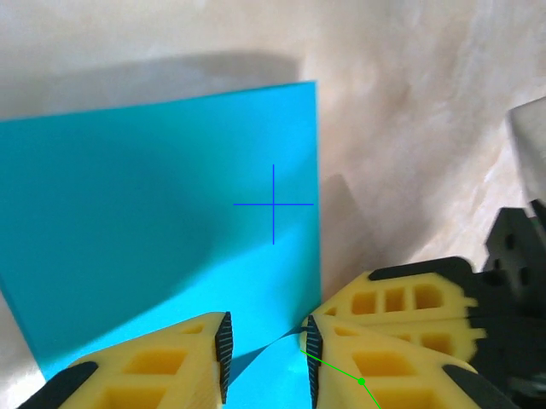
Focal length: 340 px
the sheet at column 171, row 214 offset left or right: 2.8 cm to the left
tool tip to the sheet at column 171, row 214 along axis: 1.5 cm
